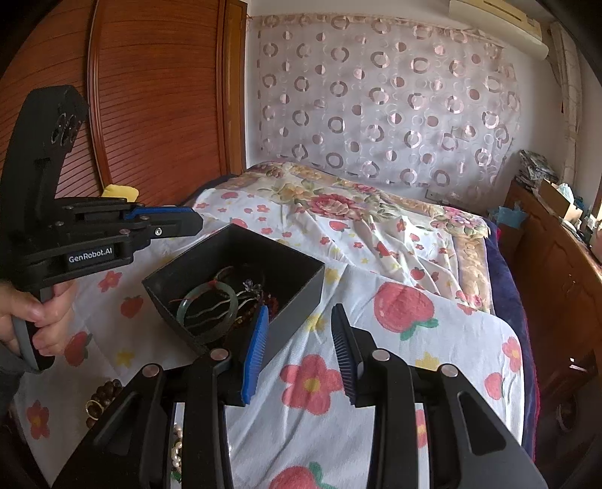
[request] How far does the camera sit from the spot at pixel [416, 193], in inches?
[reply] 69.1 in
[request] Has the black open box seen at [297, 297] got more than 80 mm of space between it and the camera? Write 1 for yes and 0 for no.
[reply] 1
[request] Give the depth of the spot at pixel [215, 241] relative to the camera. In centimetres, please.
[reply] 25.0 cm
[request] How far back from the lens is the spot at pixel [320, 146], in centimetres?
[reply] 186.7 cm
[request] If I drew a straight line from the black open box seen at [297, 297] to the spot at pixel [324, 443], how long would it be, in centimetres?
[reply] 12.2 cm
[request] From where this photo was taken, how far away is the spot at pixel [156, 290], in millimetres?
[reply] 196 mm
